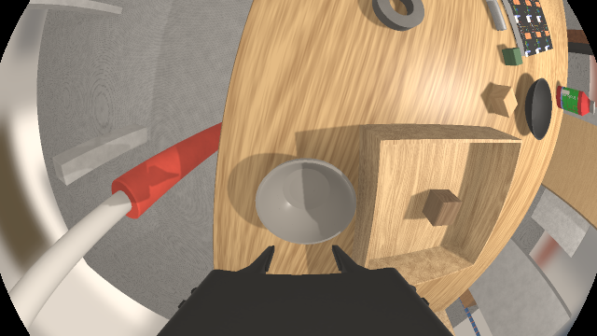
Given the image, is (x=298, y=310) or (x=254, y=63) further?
(x=254, y=63)

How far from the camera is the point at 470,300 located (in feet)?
4.209

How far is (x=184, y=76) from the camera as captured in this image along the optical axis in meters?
0.913

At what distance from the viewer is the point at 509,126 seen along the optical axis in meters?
0.201

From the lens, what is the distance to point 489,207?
0.212 m

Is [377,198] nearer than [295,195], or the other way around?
[377,198]

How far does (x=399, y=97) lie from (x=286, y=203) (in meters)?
0.202

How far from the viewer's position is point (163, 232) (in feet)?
4.605

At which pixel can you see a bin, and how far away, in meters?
(412, 186), 0.251 meters

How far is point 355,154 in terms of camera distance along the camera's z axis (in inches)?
9.47

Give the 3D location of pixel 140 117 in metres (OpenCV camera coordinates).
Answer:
(-1.079, -0.347, 1.010)

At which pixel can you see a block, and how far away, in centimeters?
(441, 207), 21.7 centimeters

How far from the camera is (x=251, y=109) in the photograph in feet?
0.737

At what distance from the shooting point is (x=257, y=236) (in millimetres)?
301

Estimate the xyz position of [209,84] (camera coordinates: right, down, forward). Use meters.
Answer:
(-0.487, -0.456, 0.934)

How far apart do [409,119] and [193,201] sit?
4.514 feet

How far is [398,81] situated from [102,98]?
1913 millimetres

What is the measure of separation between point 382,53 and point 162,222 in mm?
1811

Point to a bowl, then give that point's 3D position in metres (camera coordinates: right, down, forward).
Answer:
(306, 201), at (0.011, 0.045, 0.265)

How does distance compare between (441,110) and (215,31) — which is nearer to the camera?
(441,110)
